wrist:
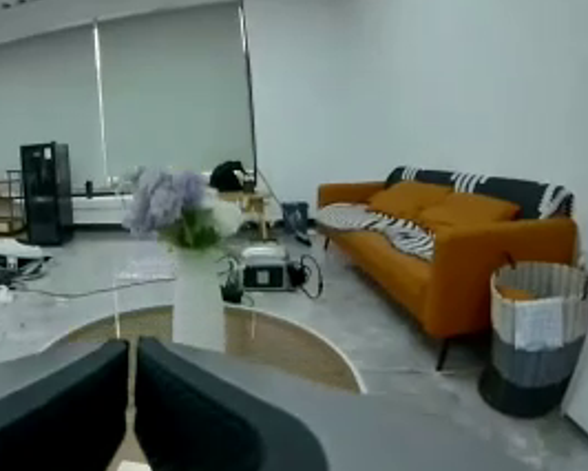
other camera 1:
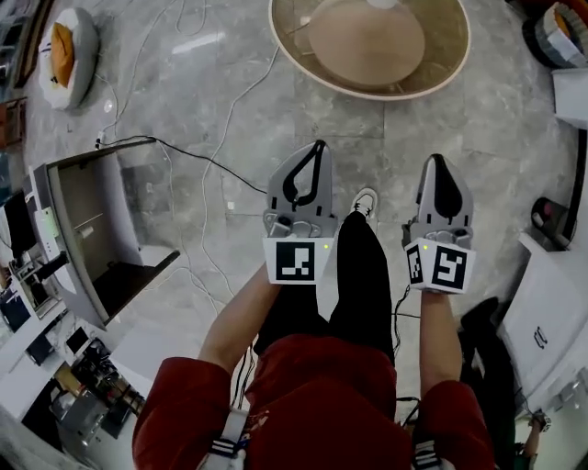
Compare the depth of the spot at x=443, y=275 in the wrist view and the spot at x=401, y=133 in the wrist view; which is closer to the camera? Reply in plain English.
Of the spot at x=443, y=275 in the wrist view and the spot at x=401, y=133 in the wrist view, nearest the camera position is the spot at x=443, y=275 in the wrist view.
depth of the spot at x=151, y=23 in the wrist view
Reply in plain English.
The spot at x=151, y=23 in the wrist view sits 9.7 feet from the camera.
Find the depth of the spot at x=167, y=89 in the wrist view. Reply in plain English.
The camera is separated from the spot at x=167, y=89 in the wrist view by 10.5 feet.
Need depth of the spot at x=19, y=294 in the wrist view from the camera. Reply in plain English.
The spot at x=19, y=294 in the wrist view appears at a camera distance of 5.0 feet.
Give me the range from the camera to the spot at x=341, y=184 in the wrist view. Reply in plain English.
The spot at x=341, y=184 in the wrist view sits 9.1 feet from the camera.
